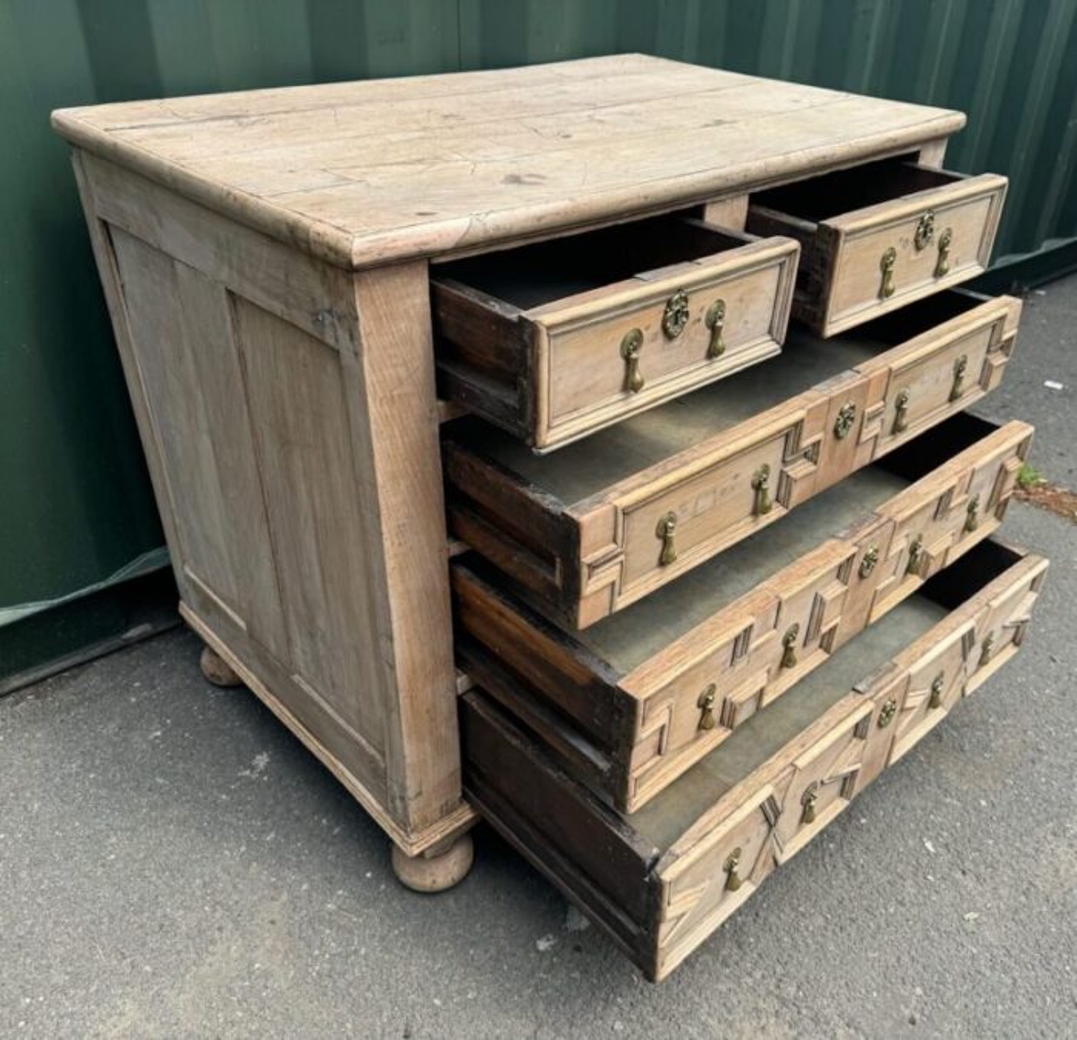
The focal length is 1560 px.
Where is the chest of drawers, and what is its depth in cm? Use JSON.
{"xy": [570, 448], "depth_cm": 177.9}
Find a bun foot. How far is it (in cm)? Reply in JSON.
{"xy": [434, 866], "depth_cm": 194.4}
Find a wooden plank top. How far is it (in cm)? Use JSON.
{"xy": [490, 146], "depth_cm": 175.3}
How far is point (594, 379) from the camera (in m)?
1.54
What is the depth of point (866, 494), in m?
2.10
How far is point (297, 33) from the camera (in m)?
2.12
